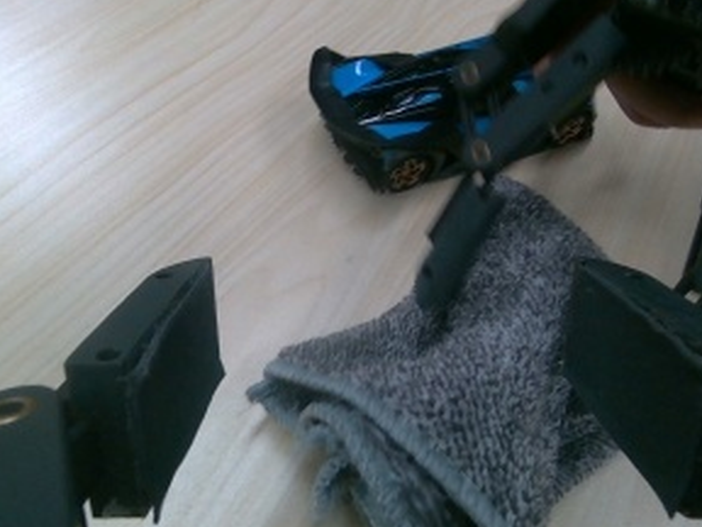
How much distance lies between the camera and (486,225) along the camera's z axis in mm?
150

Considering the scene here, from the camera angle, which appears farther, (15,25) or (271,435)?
(15,25)

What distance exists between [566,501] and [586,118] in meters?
0.181

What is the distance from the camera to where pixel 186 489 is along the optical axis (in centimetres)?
16.2

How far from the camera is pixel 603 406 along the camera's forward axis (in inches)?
3.48

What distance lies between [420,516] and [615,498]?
0.290 feet

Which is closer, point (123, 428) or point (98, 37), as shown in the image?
point (123, 428)

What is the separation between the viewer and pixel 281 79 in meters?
0.278

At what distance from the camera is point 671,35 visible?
13.2 cm

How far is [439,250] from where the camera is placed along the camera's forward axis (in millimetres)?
156

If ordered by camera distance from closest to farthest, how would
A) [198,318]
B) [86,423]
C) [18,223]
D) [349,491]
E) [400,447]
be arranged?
[86,423] → [198,318] → [400,447] → [349,491] → [18,223]

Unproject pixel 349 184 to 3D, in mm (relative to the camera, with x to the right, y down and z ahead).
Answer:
(-1, -36, 241)

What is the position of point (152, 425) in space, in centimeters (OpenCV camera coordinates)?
(-2.7, 2.2, 7.2)

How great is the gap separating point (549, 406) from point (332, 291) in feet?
0.298

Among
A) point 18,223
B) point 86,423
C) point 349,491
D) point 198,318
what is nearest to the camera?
point 86,423

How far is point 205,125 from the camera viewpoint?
0.253 m

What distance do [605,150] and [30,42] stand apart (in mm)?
307

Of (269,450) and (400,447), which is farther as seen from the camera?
(269,450)

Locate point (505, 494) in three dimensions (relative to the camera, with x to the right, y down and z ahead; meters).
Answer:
(0.035, 0.052, 0.119)

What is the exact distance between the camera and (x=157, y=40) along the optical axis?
0.286 meters

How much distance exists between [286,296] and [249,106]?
4.41 inches

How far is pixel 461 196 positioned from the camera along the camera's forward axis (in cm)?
15.2

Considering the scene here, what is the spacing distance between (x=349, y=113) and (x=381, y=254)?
0.200 ft
